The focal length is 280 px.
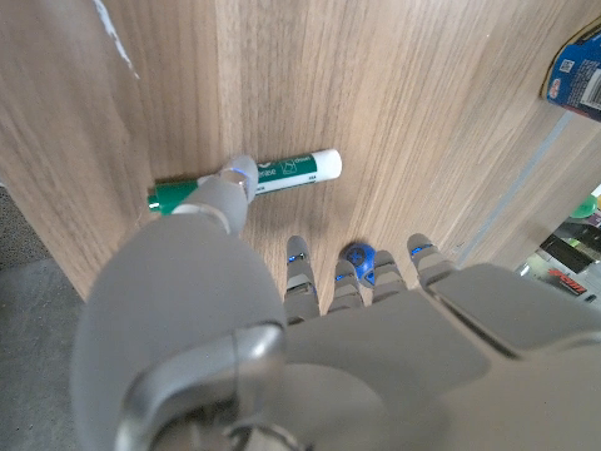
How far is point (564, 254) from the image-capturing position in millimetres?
629

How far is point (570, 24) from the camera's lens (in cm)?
23.6

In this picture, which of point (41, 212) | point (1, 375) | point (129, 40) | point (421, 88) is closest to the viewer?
point (129, 40)

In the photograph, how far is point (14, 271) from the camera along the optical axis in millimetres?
969

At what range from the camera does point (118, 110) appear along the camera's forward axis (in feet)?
0.404

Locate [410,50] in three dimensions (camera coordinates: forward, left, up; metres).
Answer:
(0.181, -0.065, 0.097)

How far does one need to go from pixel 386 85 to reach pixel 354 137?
1.31 inches

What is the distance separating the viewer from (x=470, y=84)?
225 mm

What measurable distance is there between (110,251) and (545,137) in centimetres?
42.4

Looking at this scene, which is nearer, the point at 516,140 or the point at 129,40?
the point at 129,40

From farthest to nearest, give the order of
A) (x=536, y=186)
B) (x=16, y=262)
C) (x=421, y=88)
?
(x=16, y=262) → (x=536, y=186) → (x=421, y=88)

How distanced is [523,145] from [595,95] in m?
0.084

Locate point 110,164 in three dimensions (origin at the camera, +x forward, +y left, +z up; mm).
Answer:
(135, 98, 29)

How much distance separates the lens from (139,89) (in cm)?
12.3

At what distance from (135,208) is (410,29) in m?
0.186

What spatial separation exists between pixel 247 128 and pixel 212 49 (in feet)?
0.133

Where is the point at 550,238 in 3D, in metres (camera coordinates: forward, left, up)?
(0.646, -0.518, -0.028)

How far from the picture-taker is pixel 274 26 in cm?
13.6

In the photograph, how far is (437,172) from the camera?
27.8 cm

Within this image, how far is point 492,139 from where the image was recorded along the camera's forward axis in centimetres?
28.6

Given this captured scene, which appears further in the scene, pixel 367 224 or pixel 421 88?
pixel 367 224

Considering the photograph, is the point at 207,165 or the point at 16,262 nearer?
the point at 207,165
